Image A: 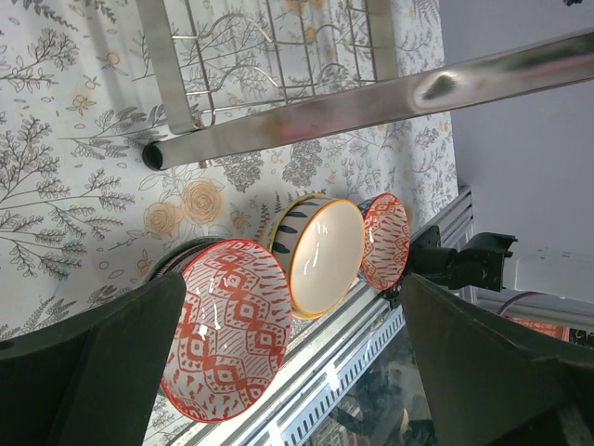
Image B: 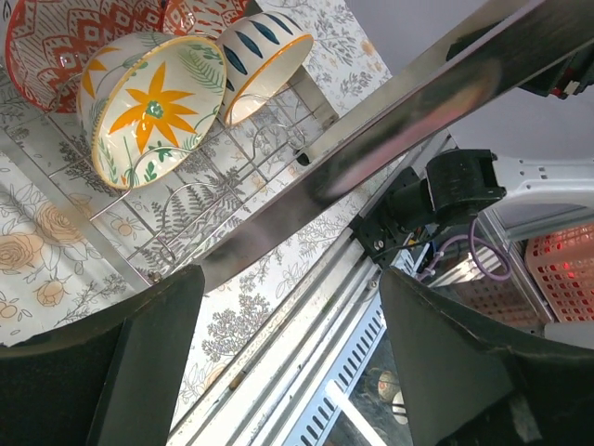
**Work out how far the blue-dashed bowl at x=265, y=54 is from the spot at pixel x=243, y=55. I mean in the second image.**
The spot at pixel x=243, y=55 lies at a distance from the blue-dashed bowl at x=265, y=54 of about 1.8 centimeters.

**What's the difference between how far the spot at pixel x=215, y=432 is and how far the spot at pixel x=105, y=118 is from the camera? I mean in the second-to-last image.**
Compared with the spot at pixel x=105, y=118, the spot at pixel x=215, y=432 is farther from the lens by 8.1 centimeters.

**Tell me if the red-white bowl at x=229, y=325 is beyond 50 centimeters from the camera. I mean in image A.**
No.

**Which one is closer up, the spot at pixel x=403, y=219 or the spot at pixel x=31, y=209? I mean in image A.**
From the camera's viewpoint, the closer of the spot at pixel x=403, y=219 and the spot at pixel x=31, y=209 is the spot at pixel x=31, y=209.

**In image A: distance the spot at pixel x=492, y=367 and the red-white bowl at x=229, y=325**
The 3D distance between the spot at pixel x=492, y=367 and the red-white bowl at x=229, y=325 comes to 23.7 centimeters.

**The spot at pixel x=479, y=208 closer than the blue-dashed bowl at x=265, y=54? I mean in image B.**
No.

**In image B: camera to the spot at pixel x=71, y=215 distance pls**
The spot at pixel x=71, y=215 appears at a camera distance of 28.5 centimeters.

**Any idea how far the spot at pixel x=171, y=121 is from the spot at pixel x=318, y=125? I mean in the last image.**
A string stretched from the spot at pixel x=171, y=121 to the spot at pixel x=318, y=125 would measure 26.3 centimeters.

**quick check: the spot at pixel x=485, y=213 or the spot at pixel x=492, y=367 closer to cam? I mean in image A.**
Weighing the spot at pixel x=485, y=213 against the spot at pixel x=492, y=367 for camera distance, the nearer is the spot at pixel x=492, y=367.

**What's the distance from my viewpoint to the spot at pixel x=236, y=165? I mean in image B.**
Seen from the camera, the spot at pixel x=236, y=165 lies at a depth of 40.0 centimeters.

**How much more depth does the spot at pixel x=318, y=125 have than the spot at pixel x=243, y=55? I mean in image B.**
The camera's distance to the spot at pixel x=318, y=125 is greater than its distance to the spot at pixel x=243, y=55 by 21.3 centimeters.

